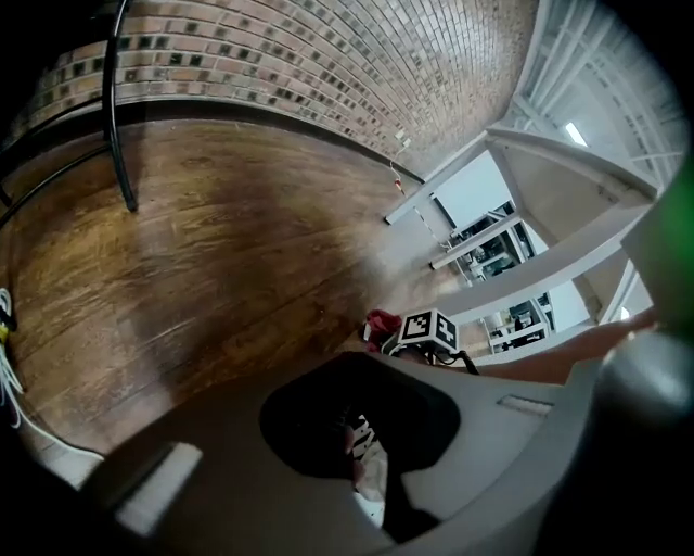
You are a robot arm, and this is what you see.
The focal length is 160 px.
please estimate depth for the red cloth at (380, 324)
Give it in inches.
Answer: Roughly 14.7 in.
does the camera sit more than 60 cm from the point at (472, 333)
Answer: yes
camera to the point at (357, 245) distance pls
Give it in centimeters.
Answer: That's 65.4 cm.
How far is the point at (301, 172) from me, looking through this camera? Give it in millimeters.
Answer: Somewhere near 647 mm.
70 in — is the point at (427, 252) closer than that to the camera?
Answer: yes
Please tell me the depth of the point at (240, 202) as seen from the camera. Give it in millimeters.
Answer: Roughly 397 mm.
